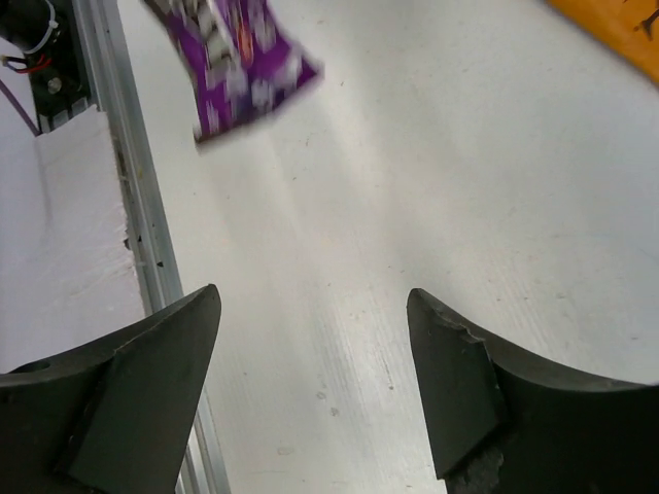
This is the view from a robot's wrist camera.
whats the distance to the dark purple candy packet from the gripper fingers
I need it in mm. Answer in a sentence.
The Euclidean distance from the gripper fingertips to the dark purple candy packet is 99 millimetres.
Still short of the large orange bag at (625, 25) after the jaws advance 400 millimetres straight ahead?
No
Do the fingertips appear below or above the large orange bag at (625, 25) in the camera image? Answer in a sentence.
In the camera image, the fingertips are below the large orange bag at (625, 25).
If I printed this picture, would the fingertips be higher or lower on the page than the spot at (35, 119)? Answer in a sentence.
The fingertips are lower in the picture.
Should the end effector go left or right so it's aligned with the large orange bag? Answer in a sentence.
To reach the large orange bag, the hand has to go right.
